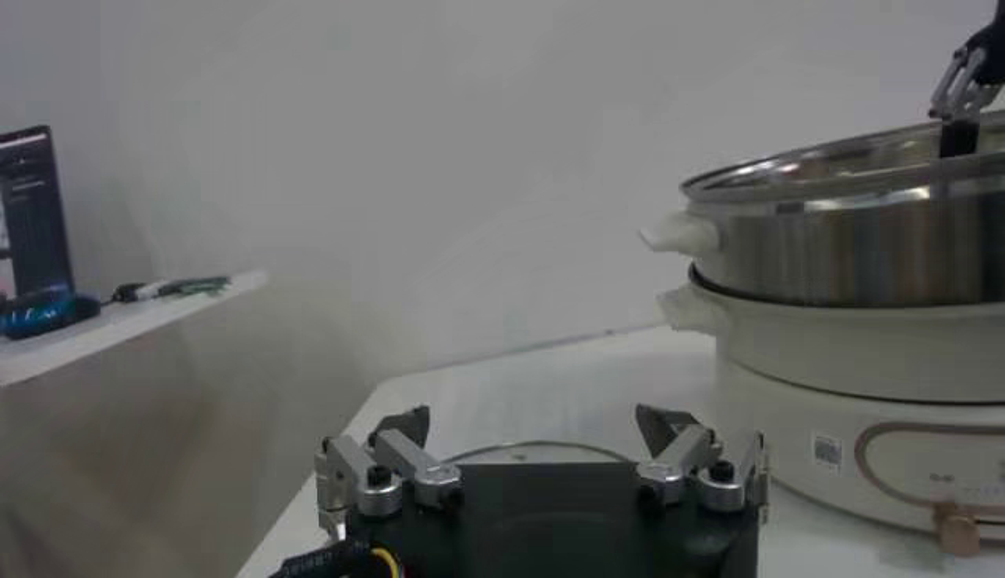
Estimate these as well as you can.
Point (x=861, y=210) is 20.3 centimetres above the table.
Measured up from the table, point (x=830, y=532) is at 0.0 centimetres.
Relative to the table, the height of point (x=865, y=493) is 3.1 centimetres.
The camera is 26.0 centimetres above the table.
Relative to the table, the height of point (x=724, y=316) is 13.2 centimetres.
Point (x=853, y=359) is 11.6 centimetres above the table.
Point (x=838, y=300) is 15.3 centimetres above the table.
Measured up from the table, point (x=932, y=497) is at 3.7 centimetres.
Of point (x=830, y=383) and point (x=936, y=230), point (x=936, y=230) is higher.
